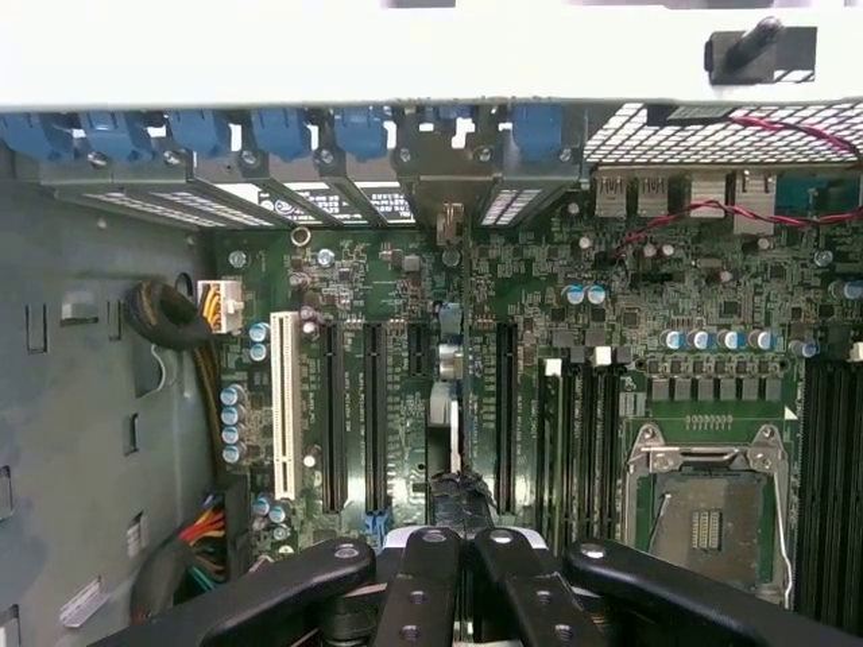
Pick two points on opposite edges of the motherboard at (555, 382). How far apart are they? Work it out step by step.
True size ≈ 29.3 cm
Opposite edges: (220, 351), (843, 410)
Size in the image = √((843 - 220)² + (410 - 351)²) = 626 px
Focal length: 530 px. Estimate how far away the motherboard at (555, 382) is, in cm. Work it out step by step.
Depth = focal length × true size / size in the image = 530 × 29.3 / 626 = 24.8 cm
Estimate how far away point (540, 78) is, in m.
0.10
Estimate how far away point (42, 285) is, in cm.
15.2
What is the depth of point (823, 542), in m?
0.25
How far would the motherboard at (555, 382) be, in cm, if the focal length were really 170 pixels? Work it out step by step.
Depth = focal length × true size / size in the image = 170 × 29.3 / 626 = 8.0 cm
